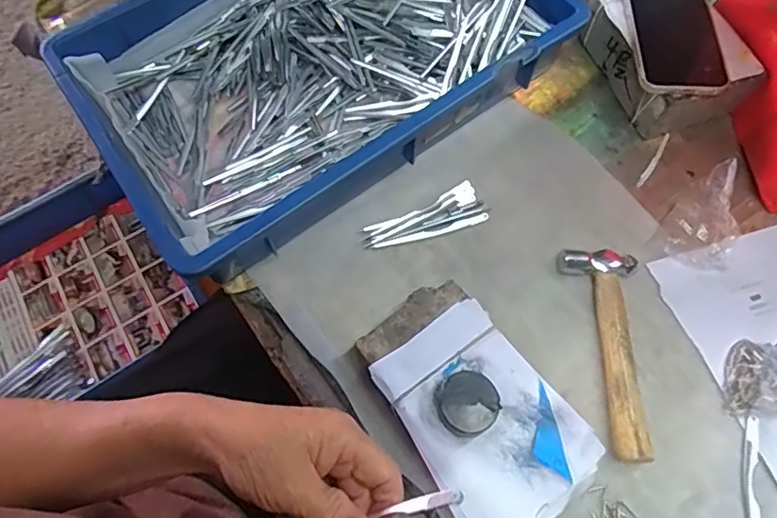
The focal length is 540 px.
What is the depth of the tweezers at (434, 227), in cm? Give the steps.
Opposite edges: (368, 248), (489, 214)
Actual span parallel to the image plane ≈ 11.1 cm
Apparent span = √((489 - 368)² + (248 - 214)²) = 126 px
Depth = focal length × actual span / apparent span = 540 × 11.1 / 126 = 47.6 cm
